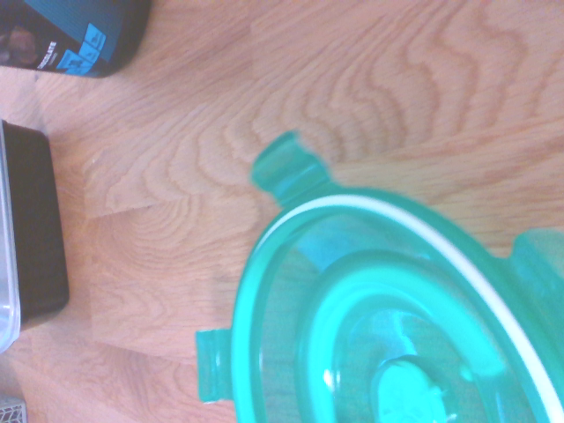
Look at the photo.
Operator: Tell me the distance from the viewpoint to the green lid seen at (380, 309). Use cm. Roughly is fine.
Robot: Around 20 cm.
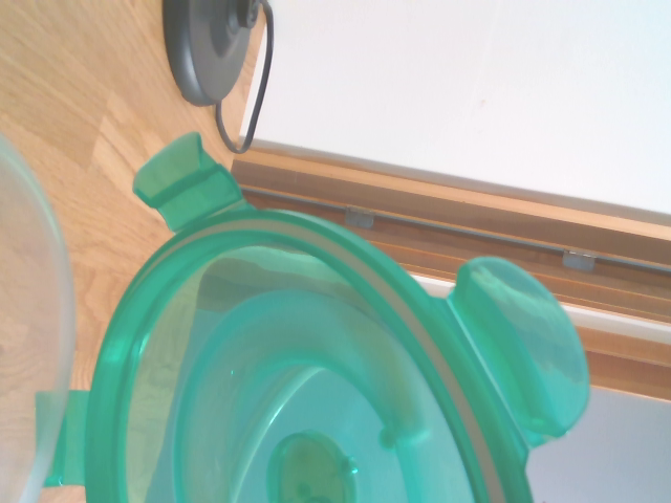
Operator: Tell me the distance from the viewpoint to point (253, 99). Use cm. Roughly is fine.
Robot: Around 68 cm.
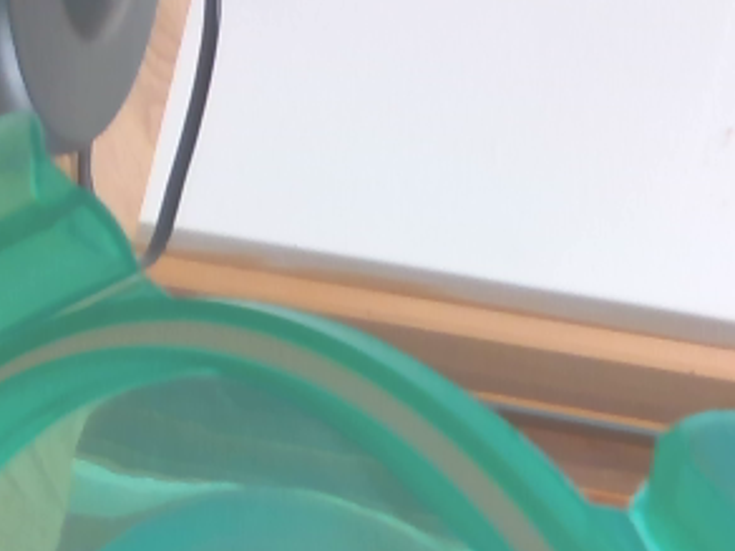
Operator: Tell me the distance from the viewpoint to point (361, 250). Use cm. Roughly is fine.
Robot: Around 78 cm.
